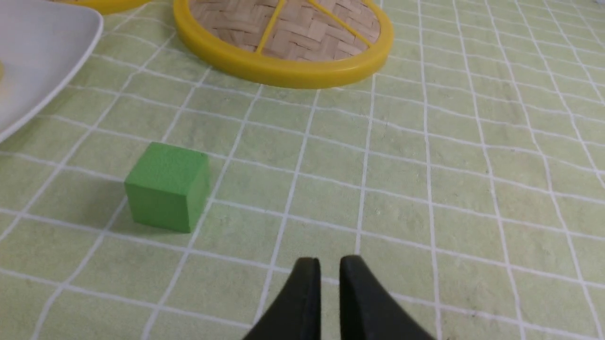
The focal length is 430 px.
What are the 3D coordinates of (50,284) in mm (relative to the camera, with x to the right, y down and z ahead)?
(-132, 54, 218)

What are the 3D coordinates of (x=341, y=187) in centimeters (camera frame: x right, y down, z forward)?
(2.1, 0.7, 30.1)

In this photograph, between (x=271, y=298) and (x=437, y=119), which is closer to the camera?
(x=271, y=298)

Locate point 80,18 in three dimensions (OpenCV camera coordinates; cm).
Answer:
(-19.1, -13.2, 35.6)

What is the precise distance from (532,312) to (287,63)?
0.262 m

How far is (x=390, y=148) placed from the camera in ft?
1.110

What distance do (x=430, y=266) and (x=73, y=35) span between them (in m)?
0.328

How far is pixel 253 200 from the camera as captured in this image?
0.918 feet

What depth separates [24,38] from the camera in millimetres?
348

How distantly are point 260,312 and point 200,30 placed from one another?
26.9cm

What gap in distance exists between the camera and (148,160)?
0.243 meters

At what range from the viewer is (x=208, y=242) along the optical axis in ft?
0.829

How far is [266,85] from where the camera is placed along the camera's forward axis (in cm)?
37.3

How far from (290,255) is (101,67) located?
0.749 ft

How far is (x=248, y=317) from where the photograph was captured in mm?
223

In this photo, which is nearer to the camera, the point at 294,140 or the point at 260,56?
the point at 294,140

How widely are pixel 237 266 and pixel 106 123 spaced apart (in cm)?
15.1

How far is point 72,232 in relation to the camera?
9.54 inches

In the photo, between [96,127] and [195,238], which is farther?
[96,127]

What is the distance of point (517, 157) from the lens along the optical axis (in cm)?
35.3

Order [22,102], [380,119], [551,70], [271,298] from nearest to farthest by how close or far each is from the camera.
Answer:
[271,298]
[22,102]
[380,119]
[551,70]

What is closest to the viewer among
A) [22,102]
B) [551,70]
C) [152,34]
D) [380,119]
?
[22,102]

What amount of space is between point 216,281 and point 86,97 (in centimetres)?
18.7
